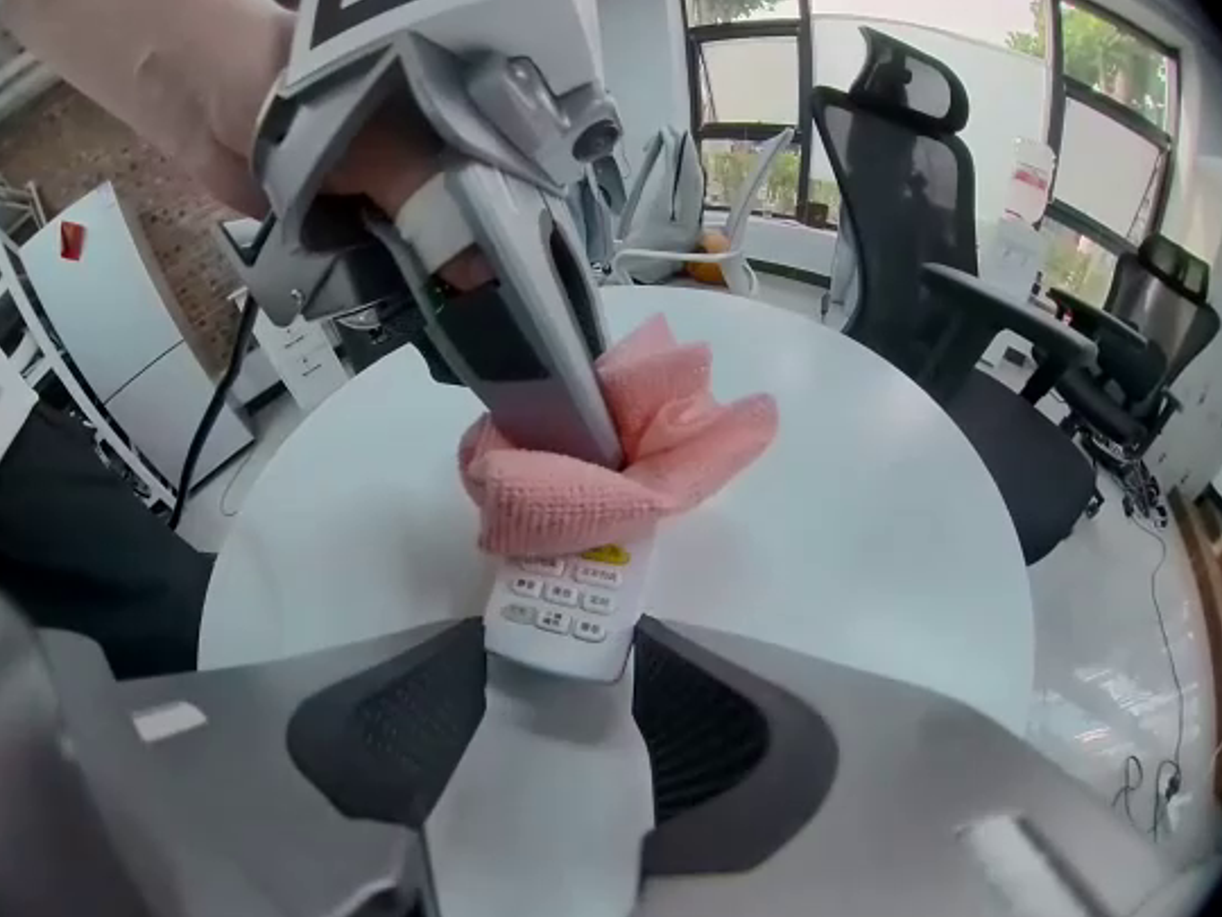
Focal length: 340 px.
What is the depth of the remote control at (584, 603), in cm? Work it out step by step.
True size ≈ 4.2 cm
Edge pixels: (492, 592), (640, 611)
Size in the image = √((640 - 492)² + (611 - 592)²) = 149 px
Depth = focal length · true size / size in the image = 340 · 4.2 / 149 = 9.6 cm
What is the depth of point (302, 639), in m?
0.128
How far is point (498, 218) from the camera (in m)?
0.083
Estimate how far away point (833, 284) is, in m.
1.699
